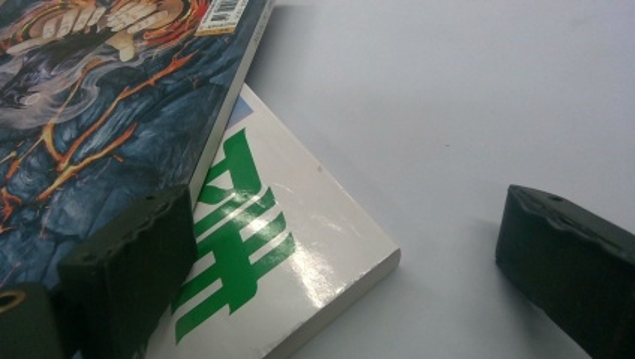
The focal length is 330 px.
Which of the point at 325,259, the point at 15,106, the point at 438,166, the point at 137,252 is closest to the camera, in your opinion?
the point at 137,252

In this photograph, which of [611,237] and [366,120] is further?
[366,120]

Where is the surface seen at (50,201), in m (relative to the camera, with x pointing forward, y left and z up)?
(0.109, 0.090, -0.008)

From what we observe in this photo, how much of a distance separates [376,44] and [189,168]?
4.20 inches

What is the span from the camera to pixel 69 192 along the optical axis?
0.109 m

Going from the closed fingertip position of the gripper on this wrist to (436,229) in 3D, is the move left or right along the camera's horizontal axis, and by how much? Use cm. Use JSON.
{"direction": "right", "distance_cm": 3.0}

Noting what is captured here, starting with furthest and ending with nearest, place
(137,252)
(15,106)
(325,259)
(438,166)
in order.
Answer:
(15,106) > (438,166) > (325,259) > (137,252)

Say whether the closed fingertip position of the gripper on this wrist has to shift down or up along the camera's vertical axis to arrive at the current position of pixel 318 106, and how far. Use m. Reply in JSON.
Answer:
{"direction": "up", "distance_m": 0.038}

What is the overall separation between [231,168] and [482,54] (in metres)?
0.117

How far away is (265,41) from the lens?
17.5 cm

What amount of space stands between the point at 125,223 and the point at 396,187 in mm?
84

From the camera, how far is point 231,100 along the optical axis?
0.123 metres

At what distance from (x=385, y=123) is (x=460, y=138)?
2.9 cm

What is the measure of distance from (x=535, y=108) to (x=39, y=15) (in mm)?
258

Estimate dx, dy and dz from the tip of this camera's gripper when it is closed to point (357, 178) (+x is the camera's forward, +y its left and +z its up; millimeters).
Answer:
(8, -6, 7)

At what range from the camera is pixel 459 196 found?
0.109 m

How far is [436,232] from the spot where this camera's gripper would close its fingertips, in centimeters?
3.2

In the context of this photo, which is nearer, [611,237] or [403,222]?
[611,237]

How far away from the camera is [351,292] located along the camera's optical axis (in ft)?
0.288

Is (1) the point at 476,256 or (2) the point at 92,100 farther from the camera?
(2) the point at 92,100

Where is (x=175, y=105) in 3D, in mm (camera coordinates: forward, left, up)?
(121, 53, 27)

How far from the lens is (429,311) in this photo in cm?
9.3

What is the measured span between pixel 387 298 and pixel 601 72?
12.0cm

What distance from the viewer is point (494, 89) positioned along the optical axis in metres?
0.130

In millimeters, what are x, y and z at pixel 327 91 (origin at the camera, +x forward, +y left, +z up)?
(146, -5, 39)

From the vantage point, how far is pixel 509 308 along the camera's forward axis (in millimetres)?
89

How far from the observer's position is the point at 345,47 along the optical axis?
16.0 centimetres
